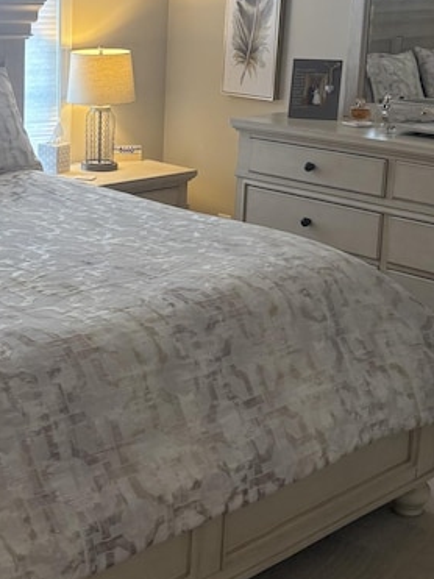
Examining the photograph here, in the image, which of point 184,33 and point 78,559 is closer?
point 78,559

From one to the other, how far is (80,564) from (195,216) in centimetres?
141

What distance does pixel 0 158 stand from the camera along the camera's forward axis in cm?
354

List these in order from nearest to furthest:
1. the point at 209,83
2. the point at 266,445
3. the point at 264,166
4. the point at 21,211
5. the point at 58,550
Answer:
the point at 58,550
the point at 266,445
the point at 21,211
the point at 264,166
the point at 209,83

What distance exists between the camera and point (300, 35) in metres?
4.29

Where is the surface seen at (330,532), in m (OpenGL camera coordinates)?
(0.29, -0.63, -2.69)

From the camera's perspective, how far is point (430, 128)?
11.9 feet

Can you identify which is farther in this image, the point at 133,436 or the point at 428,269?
the point at 428,269

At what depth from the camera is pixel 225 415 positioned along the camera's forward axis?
7.32ft

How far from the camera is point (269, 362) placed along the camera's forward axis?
2.37 m

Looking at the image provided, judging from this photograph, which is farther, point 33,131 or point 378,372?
point 33,131

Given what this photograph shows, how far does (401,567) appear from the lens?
2.69 meters

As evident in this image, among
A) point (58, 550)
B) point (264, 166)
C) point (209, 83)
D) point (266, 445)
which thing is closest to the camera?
point (58, 550)

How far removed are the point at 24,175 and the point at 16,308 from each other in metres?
1.48

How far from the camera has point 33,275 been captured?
2410 millimetres

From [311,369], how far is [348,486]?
407 mm

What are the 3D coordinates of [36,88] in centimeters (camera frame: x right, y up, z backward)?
(-81, 91, -433)

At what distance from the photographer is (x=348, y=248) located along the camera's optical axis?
12.2 ft

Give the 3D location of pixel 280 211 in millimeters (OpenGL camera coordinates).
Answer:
(247, 312, -3922)

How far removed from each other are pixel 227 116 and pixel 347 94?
0.74 meters

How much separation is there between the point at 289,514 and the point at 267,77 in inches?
95.3

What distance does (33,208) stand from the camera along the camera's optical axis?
3106 millimetres

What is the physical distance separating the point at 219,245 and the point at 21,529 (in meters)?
1.13
